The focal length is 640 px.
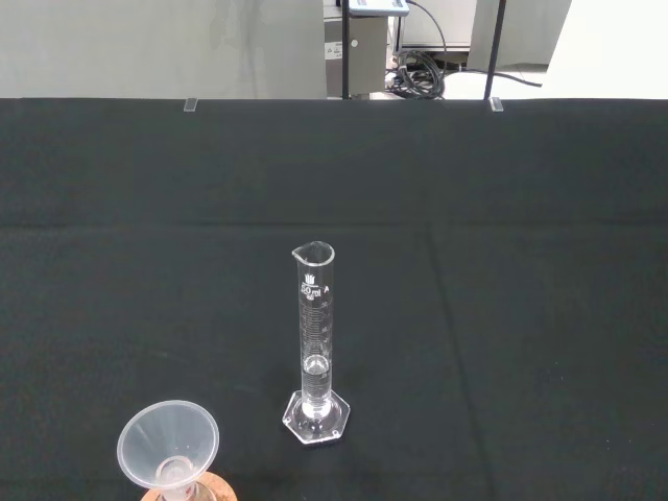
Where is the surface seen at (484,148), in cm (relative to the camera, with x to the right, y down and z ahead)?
(21.9, -15.3, 94.9)

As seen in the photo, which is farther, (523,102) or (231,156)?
(523,102)

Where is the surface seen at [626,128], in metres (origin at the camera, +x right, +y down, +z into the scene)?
(0.450, -0.191, 1.000)

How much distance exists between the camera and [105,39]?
1.756 meters

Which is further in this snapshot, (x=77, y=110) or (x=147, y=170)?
(x=77, y=110)

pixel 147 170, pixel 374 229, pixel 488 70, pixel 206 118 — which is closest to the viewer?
pixel 374 229

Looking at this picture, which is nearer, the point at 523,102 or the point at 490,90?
the point at 523,102

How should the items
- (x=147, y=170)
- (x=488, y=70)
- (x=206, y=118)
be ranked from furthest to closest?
(x=488, y=70) > (x=206, y=118) > (x=147, y=170)

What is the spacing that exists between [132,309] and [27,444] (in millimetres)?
171

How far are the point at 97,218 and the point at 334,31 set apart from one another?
1.402 meters

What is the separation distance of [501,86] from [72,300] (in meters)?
1.692

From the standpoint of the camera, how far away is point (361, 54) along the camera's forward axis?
2.217m

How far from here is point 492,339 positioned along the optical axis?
662 mm

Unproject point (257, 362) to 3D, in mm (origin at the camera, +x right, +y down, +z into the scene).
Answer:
(-79, 111, 632)

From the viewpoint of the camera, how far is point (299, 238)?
78.0cm

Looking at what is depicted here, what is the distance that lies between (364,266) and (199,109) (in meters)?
0.447

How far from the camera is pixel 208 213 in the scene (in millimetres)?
815

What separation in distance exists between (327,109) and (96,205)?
397 mm

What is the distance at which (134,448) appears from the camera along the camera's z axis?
1.375ft

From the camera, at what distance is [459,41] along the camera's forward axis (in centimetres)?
254.9

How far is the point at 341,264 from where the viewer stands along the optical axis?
2.444 feet

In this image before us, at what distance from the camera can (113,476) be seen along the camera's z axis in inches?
21.18

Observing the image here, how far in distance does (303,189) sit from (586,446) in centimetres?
47.0
